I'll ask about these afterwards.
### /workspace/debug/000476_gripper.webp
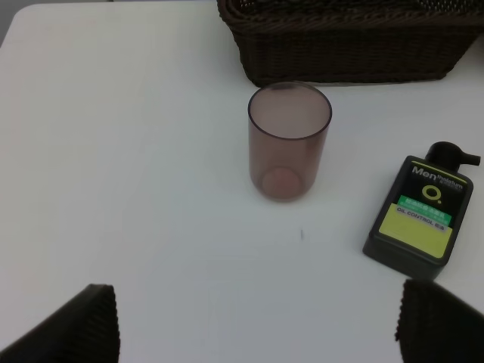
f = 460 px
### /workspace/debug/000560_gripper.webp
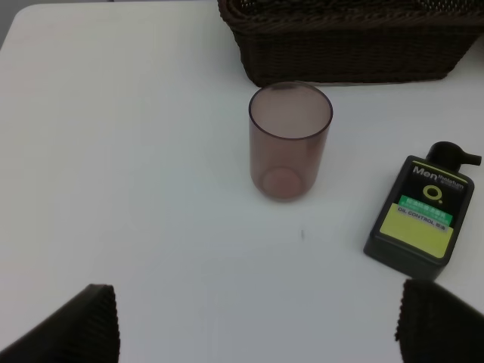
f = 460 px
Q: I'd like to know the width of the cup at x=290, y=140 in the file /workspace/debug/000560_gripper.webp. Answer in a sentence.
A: I'd put it at 6.4 centimetres.
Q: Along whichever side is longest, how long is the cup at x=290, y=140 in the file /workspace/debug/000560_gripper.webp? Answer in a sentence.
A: I'd put the cup at x=290, y=140 in the file /workspace/debug/000560_gripper.webp at 11.3 centimetres.
